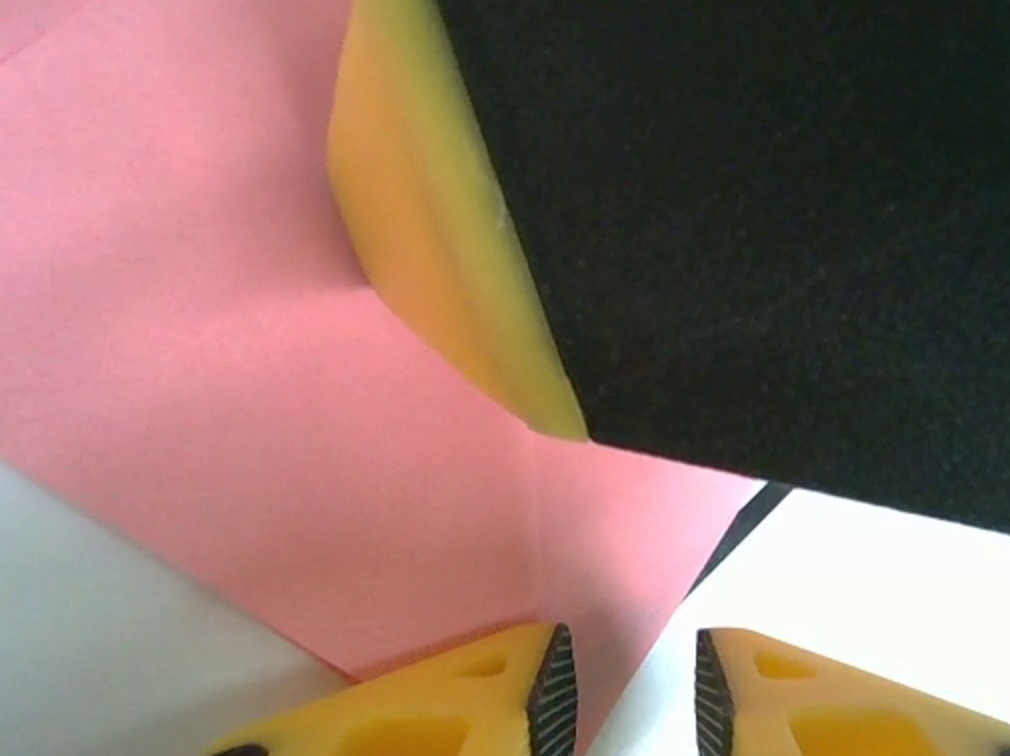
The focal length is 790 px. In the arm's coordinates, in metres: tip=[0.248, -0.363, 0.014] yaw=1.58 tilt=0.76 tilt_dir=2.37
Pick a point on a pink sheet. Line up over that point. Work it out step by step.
Pink sheet: pixel (199, 371)
Where the gripper would land: (600, 648)
Offset right in the image ≈ -0.046 m
Offset up in the image ≈ 0.033 m
Image right, in the arm's axes = (cos(yaw), sin(yaw)) = (cos(1.58), sin(1.58)) = (-0.009, 1.000)
Image up, in the arm's axes = (-sin(yaw), cos(yaw)) = (-1.000, -0.009)
Move = offset right × image right + offset up × image up = -0.046 × (-0.009, 1.000) + 0.033 × (-1.000, -0.009) = (-0.033, -0.046) m
Goal = tip + move = (0.248, -0.363) + (-0.033, -0.046) = (0.215, -0.409) m
Distance to move = √((-0.033)² + (-0.046)²) = 0.057 m
Lined up before the move (within 0.02 m)? 0.057 ≥ 0.02, so no
